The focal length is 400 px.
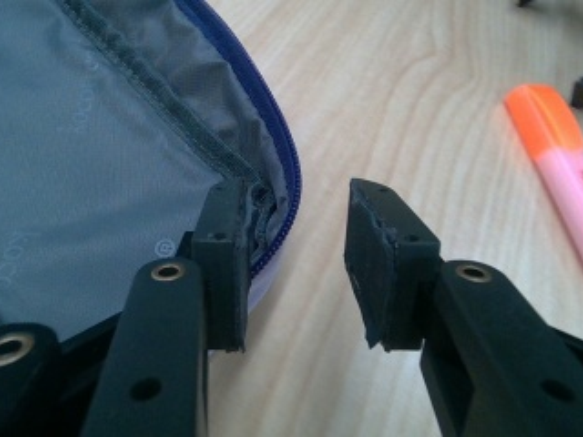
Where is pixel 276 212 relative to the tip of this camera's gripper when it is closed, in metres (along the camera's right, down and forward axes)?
(-0.011, -0.004, 0.035)

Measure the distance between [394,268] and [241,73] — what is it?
0.388ft

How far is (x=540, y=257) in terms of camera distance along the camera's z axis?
17.9cm

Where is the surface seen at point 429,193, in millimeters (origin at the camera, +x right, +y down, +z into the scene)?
(61, -11, 179)

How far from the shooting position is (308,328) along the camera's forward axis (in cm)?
14.0

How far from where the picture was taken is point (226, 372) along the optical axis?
4.99 inches

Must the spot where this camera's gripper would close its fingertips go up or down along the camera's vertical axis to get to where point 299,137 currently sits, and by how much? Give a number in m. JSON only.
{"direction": "up", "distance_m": 0.038}

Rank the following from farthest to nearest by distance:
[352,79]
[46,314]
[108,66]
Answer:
1. [352,79]
2. [108,66]
3. [46,314]

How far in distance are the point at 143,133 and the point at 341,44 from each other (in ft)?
0.37

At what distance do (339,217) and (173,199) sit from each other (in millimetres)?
66

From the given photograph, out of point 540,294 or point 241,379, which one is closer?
point 241,379

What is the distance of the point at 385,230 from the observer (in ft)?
0.28

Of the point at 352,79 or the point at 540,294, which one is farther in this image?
the point at 352,79

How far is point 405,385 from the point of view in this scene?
0.14 metres

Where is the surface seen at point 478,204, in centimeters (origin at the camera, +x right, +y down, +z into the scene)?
(8.5, -0.6, 18.4)

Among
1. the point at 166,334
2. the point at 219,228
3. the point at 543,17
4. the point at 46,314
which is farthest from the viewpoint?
the point at 543,17

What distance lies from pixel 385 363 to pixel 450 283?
7.8 centimetres

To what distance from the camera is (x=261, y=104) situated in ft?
0.53

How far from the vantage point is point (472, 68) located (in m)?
0.23

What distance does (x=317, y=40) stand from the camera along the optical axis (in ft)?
0.67

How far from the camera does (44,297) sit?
0.12 m

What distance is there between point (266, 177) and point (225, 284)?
0.08 meters

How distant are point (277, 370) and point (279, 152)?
0.08 metres

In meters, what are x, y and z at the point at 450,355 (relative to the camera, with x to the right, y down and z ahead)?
(0.030, 0.026, 0.075)

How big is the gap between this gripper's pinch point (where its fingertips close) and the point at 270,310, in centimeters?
4.2

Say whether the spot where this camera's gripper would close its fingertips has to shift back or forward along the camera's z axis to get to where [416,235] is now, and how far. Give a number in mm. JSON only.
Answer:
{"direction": "back", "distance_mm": 31}

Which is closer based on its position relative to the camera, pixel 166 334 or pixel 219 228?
pixel 166 334
